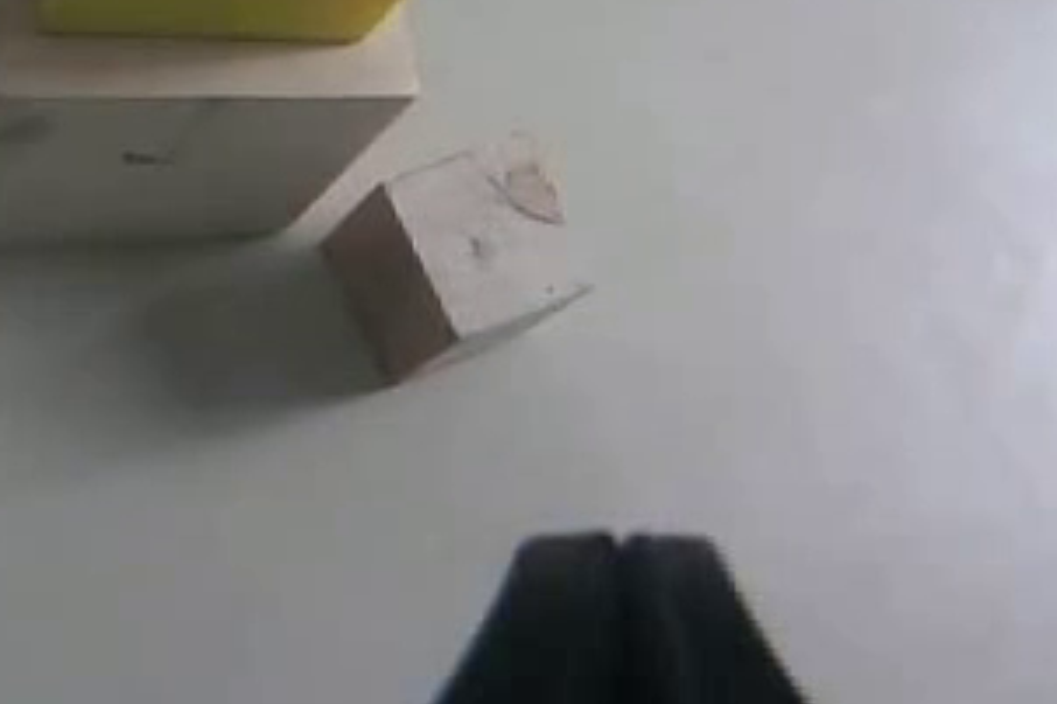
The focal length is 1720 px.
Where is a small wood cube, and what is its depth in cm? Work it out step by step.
Location: (449, 264)
Endpoints: (350, 301), (562, 210)
Size in pixels = √((562 − 350)² + (301 − 210)²) = 231 px
Real size ≈ 5.4 cm
Depth = focal length × real size / size in pixels = 1720 × 5.4 / 231 = 40.2 cm
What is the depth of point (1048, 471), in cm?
48.7
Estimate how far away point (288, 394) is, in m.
0.387
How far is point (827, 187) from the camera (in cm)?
48.6
